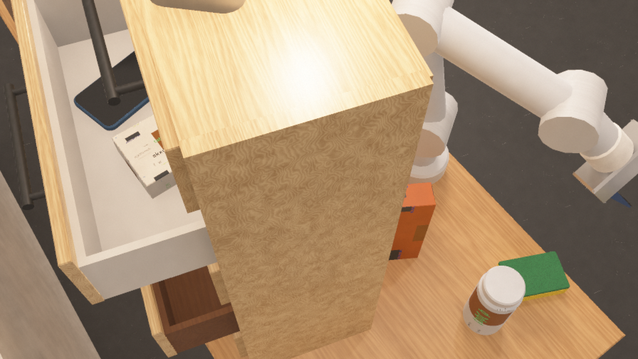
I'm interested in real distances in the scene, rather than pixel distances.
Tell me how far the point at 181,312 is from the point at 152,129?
0.935 ft

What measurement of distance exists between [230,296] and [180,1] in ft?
1.030

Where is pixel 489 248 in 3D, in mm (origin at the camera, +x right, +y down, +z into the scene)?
(282, 114, 1054)

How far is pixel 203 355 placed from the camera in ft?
5.512

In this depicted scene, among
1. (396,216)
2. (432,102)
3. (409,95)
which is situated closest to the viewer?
(409,95)

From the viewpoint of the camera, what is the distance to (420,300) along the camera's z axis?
3.303 ft

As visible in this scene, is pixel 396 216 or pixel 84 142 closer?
pixel 396 216

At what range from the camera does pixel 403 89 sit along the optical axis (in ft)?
1.534

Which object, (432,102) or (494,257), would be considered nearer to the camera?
(432,102)

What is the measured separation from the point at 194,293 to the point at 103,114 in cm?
28.2

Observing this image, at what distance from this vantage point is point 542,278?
998mm

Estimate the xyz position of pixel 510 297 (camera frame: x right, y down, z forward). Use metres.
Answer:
(0.260, 0.161, 0.868)

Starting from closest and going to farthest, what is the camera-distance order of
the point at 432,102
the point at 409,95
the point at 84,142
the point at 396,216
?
the point at 409,95
the point at 396,216
the point at 84,142
the point at 432,102

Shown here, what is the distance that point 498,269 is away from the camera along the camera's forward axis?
88.8cm

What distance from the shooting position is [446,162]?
1098 millimetres

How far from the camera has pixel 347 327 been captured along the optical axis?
0.929m

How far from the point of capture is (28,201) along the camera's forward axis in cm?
61.8

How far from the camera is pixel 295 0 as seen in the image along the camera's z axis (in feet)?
1.685

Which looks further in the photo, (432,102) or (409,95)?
(432,102)

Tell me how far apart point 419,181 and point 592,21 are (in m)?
1.563

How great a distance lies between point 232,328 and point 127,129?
11.77 inches

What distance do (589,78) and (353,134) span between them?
0.504 m

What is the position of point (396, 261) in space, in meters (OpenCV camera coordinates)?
(0.127, 0.133, 1.041)
